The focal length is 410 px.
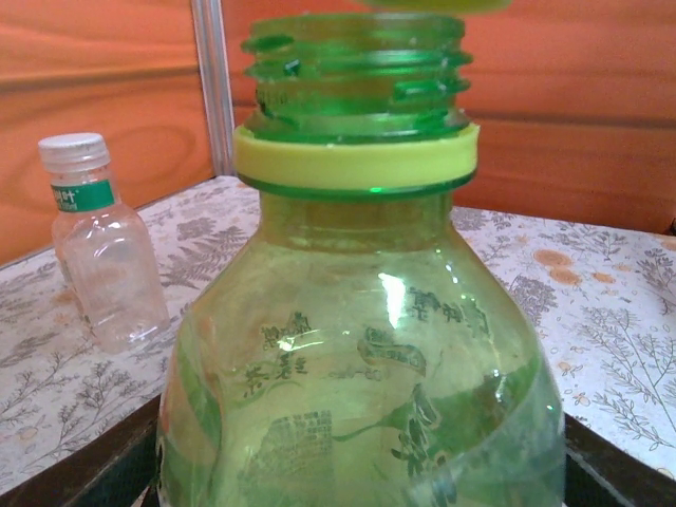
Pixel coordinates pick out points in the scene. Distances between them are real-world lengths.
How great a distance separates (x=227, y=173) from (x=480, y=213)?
478mm

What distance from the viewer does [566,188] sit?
576 mm

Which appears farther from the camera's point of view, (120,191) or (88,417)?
(120,191)

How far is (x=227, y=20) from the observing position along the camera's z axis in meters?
0.686

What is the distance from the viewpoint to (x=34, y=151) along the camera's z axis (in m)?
0.506

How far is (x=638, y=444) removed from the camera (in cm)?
24.6

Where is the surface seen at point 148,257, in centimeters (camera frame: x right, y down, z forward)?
(-15.0, 0.4, 32.5)

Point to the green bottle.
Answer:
(359, 350)

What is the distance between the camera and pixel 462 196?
2.083 ft

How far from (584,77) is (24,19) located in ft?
2.211

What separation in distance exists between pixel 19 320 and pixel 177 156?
42.2 centimetres

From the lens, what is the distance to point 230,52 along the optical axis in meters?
0.708

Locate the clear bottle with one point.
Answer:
(107,265)

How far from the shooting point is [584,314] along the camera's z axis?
14.36 inches

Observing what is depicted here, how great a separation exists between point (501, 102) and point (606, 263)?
0.257 m

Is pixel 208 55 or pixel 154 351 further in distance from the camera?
pixel 208 55

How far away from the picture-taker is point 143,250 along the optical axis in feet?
1.047

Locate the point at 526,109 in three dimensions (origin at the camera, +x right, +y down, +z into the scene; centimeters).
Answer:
(25.5, -19.4, 55.6)

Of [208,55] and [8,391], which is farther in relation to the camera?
[208,55]
